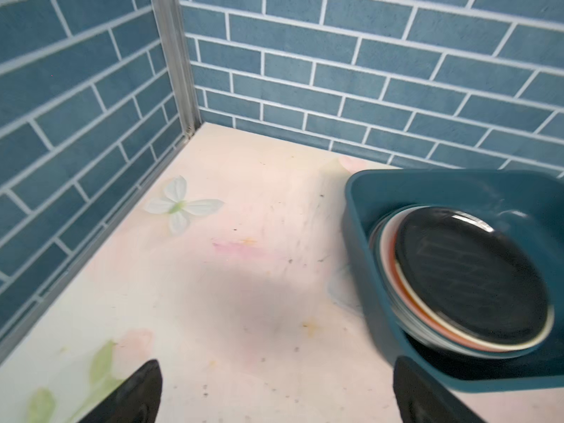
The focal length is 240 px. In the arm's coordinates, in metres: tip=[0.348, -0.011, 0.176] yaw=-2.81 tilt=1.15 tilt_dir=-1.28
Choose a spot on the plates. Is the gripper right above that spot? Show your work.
Plates: pixel (471, 279)
Going straight down, the gripper lands at: (257, 408)
Gap right in the image ~ 0.229 m
Gap up in the image ~ 0.103 m
Image right, in the arm's axes = (cos(yaw), sin(yaw)) = (cos(-2.81), sin(-2.81)) = (-0.946, -0.326)
Image up, in the arm's axes = (-sin(yaw), cos(yaw)) = (0.326, -0.946)
Move = gap right * image right + gap up * image up = 0.229 * (-0.946, -0.326) + 0.103 * (0.326, -0.946) = (-0.183, -0.172) m
Target = tip + move = (0.348, -0.011) + (-0.183, -0.172) = (0.165, -0.183) m
Distance to move = sqrt((-0.183)**2 + (-0.172)**2) = 0.251 m
Lined up (within 0.02 m)? 0.251 >= 0.02, so no
